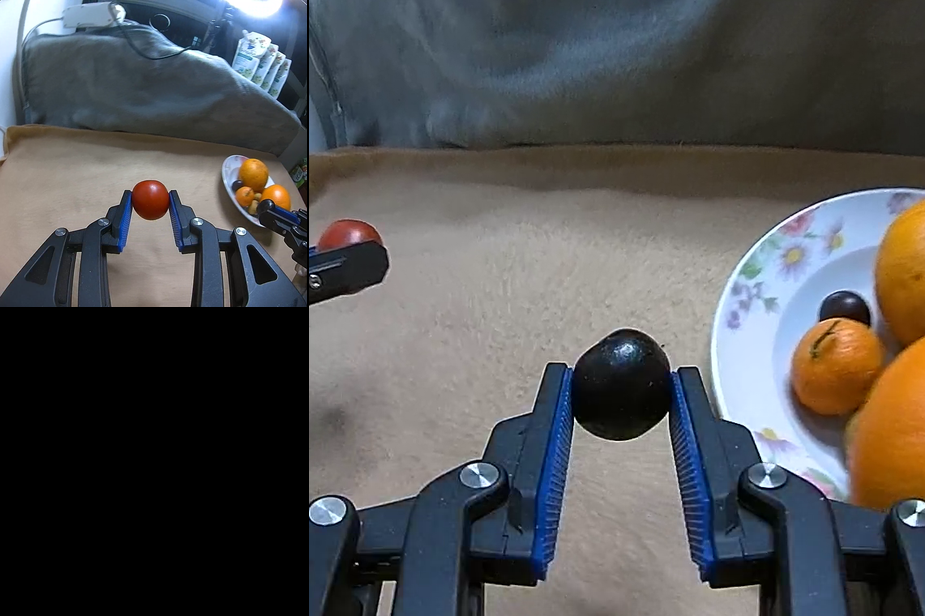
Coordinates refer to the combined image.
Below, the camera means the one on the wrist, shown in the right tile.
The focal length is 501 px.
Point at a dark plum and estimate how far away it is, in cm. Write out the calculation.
Location: (620, 394)
Opposite edges: (620, 329), (620, 442)
Span in pixels = 442 - 329 = 113 px
Physical span ≈ 2.7 cm
Depth = focal length × physical span / span in pixels = 501 × 2.7 / 113 = 12.0 cm
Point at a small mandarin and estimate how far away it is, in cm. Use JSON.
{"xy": [836, 364], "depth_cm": 15.9}
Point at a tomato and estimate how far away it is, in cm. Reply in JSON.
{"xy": [350, 233], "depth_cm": 18.9}
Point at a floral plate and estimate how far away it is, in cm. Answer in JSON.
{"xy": [762, 261], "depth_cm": 21.1}
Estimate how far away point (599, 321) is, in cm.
24.2
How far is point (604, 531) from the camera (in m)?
0.164
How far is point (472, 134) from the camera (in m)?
0.353
